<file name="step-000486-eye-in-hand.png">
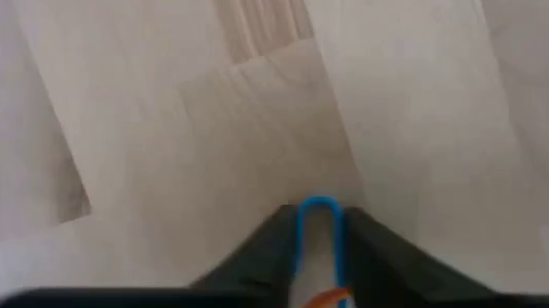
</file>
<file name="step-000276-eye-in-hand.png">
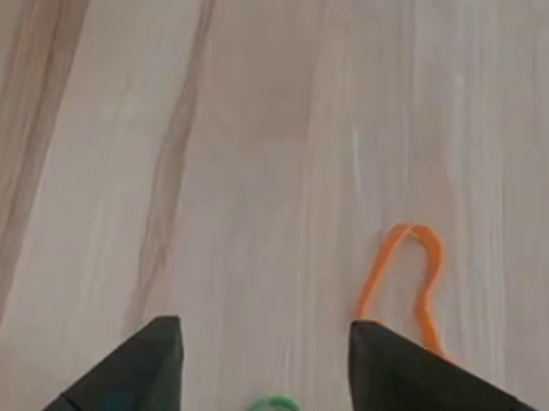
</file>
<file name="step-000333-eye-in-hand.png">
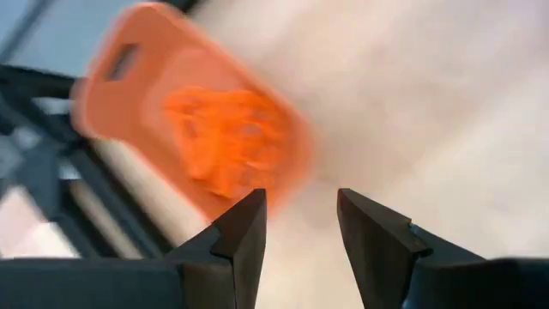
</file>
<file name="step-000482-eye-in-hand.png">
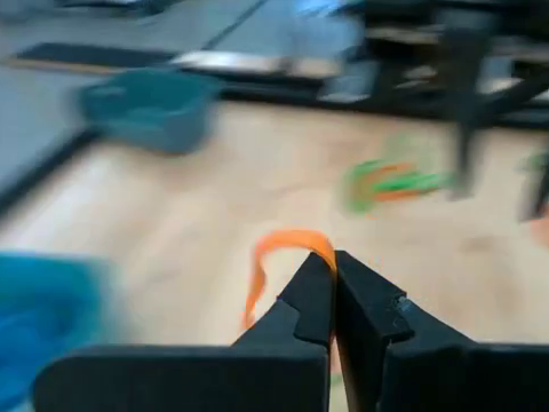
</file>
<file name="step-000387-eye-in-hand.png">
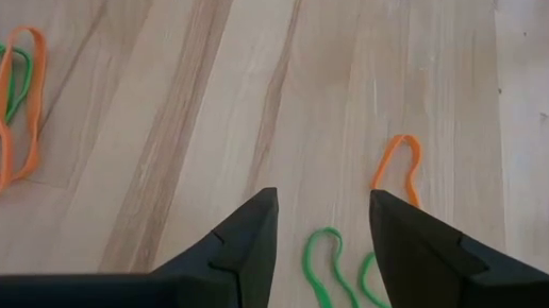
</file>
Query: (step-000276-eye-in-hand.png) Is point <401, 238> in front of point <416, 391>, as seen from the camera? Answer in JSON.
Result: {"result": false}
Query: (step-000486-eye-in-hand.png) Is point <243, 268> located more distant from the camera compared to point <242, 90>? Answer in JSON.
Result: {"result": false}
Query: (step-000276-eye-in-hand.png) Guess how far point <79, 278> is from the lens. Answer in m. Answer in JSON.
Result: {"result_m": 0.196}
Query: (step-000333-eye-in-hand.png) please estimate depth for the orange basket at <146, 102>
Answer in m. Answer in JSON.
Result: {"result_m": 0.231}
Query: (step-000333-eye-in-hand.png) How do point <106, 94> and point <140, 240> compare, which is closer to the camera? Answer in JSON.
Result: {"result": "point <106, 94>"}
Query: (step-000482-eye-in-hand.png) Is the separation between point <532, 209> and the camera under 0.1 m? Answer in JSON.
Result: {"result": false}
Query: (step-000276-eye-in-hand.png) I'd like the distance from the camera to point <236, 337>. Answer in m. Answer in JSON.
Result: {"result_m": 0.210}
